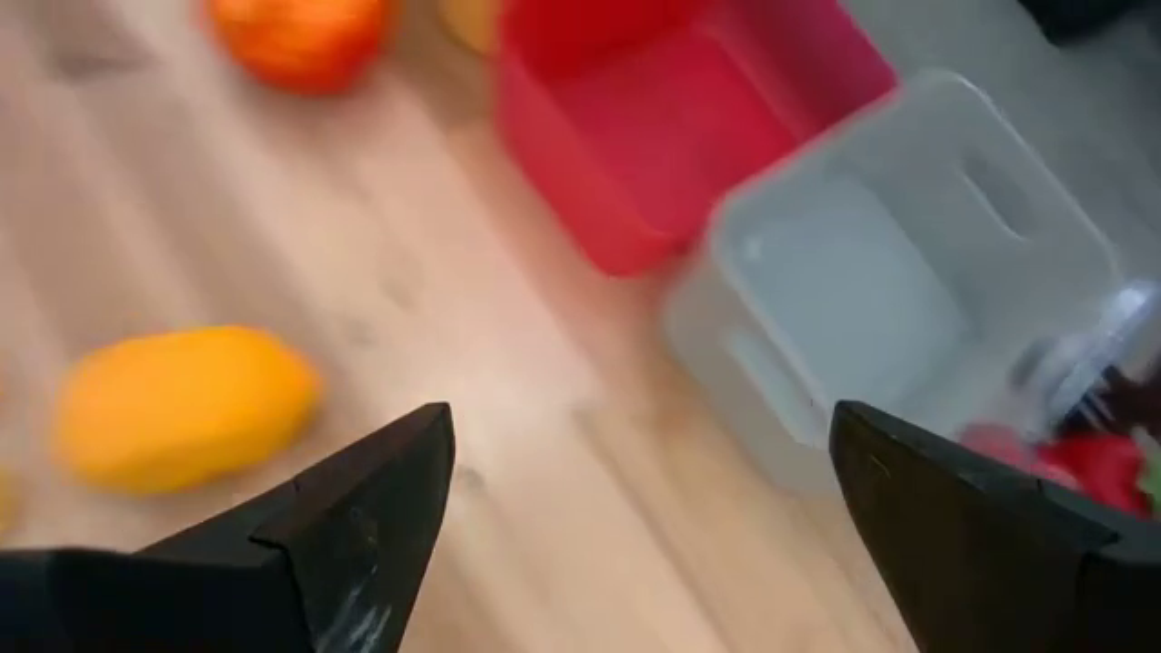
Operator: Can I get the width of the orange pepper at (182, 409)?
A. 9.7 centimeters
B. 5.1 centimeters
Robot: B.
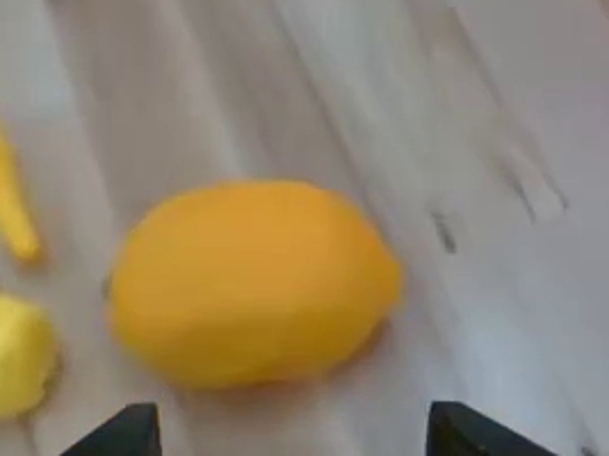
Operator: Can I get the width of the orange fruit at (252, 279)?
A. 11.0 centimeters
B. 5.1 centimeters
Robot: B.
